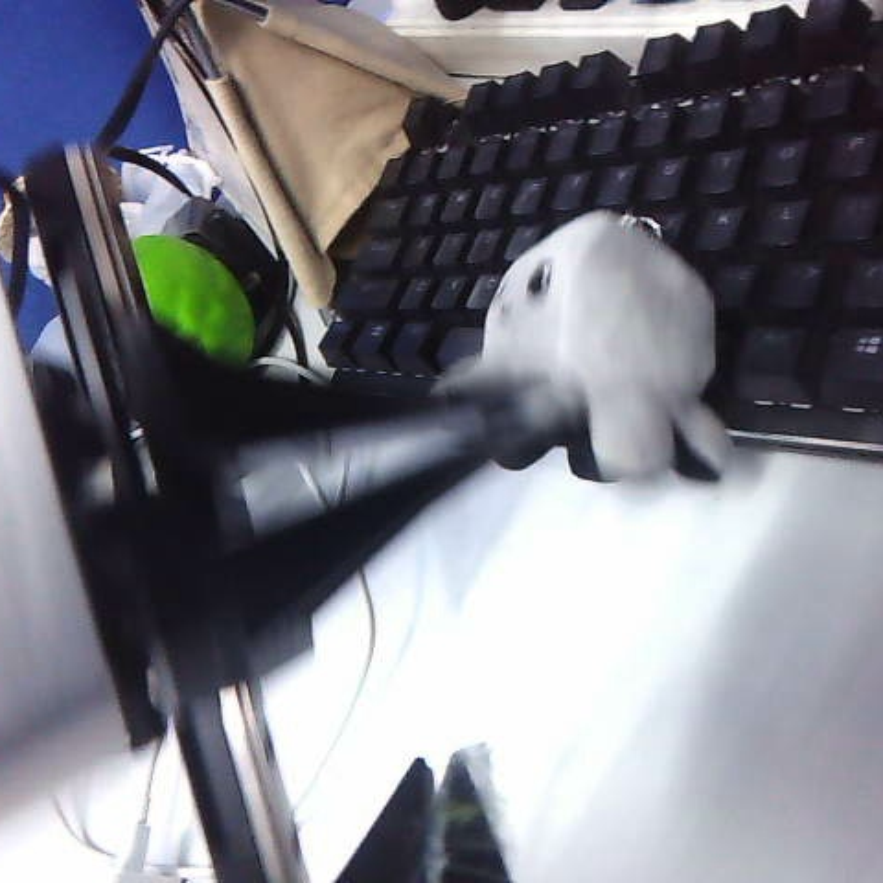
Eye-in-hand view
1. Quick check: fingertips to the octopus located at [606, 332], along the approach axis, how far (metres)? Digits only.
0.117
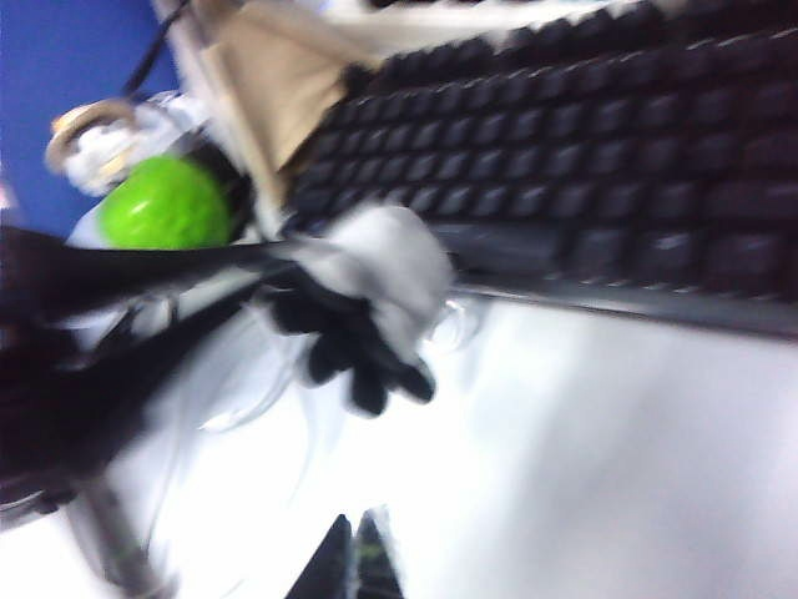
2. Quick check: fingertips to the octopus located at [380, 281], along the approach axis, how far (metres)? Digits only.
0.095
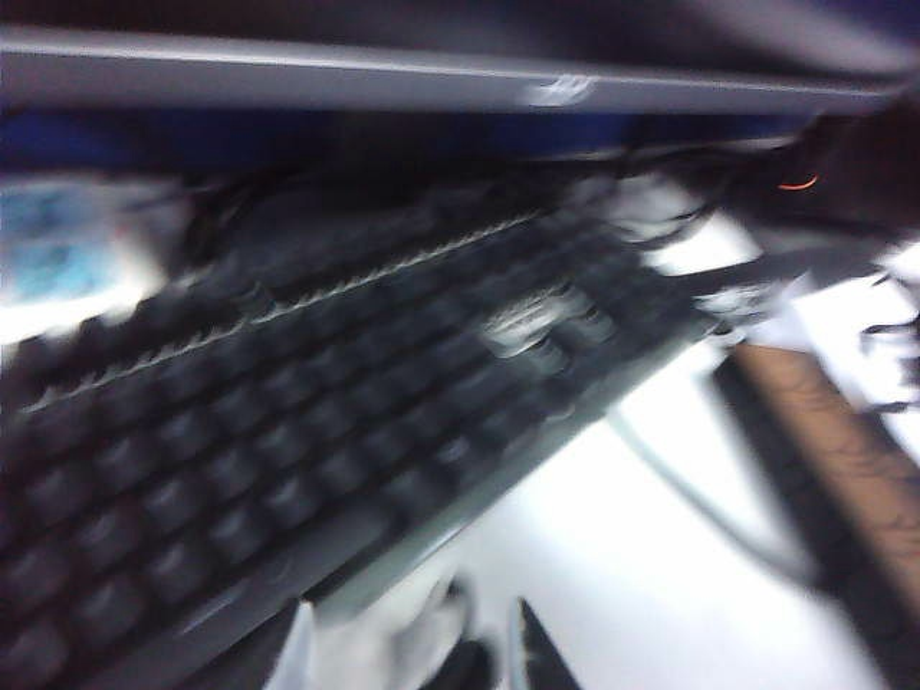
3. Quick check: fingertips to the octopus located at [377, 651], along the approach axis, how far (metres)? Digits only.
0.077
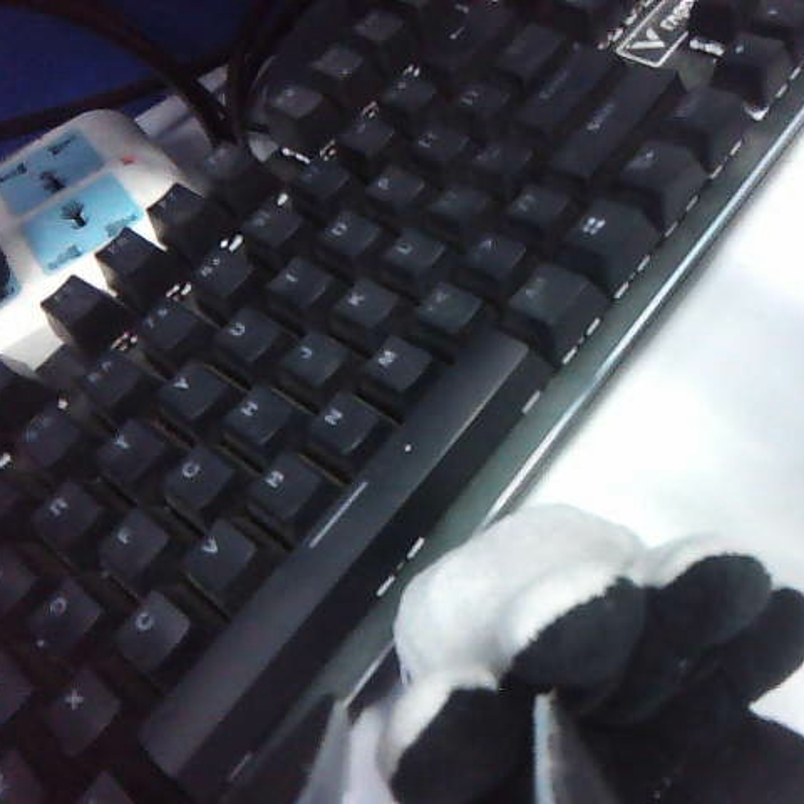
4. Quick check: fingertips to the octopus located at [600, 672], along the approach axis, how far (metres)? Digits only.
0.016
